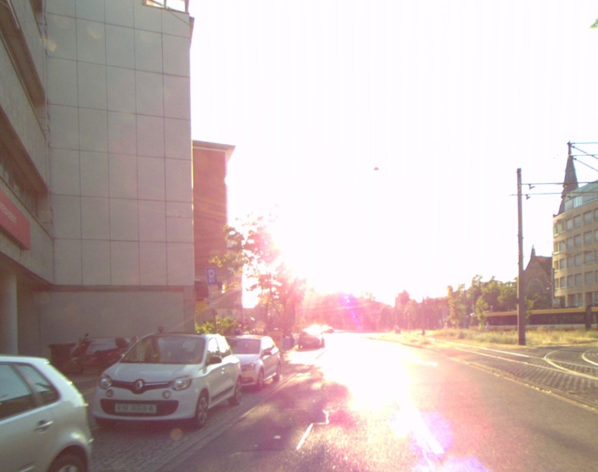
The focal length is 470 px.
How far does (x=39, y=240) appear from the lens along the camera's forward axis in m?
19.2

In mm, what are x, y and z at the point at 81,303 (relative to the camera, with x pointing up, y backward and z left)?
(-3079, -21665, 9239)

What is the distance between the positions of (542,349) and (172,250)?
19.8 metres

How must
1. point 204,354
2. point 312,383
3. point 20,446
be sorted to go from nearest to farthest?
point 20,446, point 204,354, point 312,383

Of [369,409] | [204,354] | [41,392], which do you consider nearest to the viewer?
[41,392]

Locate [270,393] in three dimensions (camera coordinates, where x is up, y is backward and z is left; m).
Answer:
(-4.28, -12.51, 0.77)

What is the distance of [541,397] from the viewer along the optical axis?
9487 mm

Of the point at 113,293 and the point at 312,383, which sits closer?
the point at 312,383

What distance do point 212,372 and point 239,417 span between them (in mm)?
1661

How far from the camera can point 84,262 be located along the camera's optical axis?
2228 cm

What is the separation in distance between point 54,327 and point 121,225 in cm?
524

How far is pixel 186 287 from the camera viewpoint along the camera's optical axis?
22861mm

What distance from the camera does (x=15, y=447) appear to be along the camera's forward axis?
350 centimetres

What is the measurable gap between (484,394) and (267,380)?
6007 millimetres

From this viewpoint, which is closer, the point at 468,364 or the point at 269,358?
the point at 269,358

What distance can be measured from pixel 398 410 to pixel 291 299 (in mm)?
35542

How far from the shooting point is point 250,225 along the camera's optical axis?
4387 centimetres

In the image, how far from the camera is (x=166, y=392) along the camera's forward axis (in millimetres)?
7117

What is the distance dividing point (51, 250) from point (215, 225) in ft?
113

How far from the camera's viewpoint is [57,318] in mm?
21368

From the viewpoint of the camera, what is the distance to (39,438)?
147 inches

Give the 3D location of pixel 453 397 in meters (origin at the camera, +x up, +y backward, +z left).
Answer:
(-3.67, -9.97, -3.56)

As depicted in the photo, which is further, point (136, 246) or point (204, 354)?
point (136, 246)
